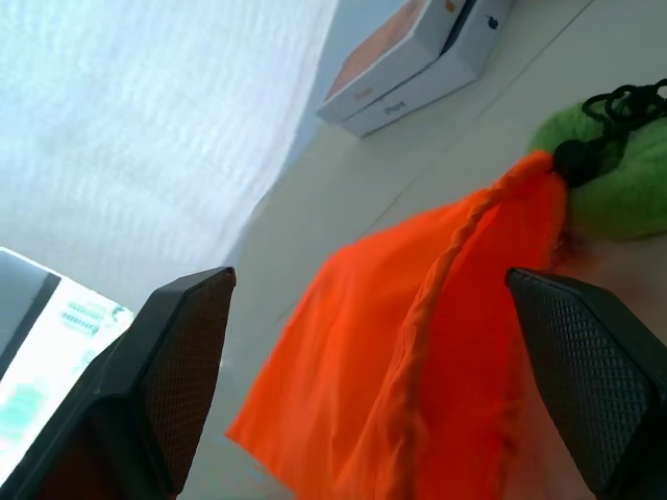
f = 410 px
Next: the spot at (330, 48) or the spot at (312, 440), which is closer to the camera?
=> The spot at (312, 440) is closest.
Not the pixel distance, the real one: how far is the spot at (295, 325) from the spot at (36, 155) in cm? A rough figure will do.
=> About 75 cm, straight-line.
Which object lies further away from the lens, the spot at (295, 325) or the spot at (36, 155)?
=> The spot at (36, 155) is more distant.
